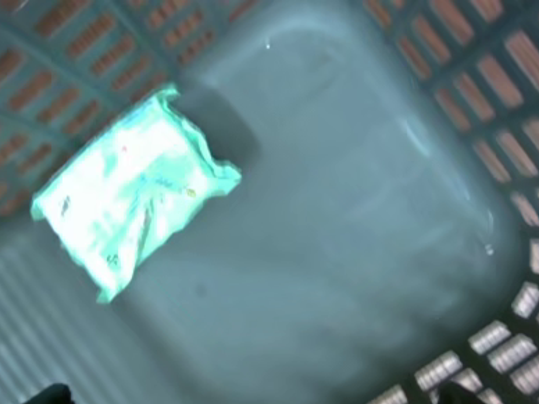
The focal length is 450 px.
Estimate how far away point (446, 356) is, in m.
0.253
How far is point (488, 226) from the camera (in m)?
0.267
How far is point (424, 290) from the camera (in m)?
0.278
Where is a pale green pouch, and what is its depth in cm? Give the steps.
Pixel: (128, 192)
Endpoints: (67, 249), (202, 136)
Size in pixels = sqrt((202 - 67)^2 + (249 - 136)^2) = 176 px
True size: about 10.8 cm
Distance from the camera = focal length * true size / size in pixels = 450 * 10.8 / 176 = 27.6 cm
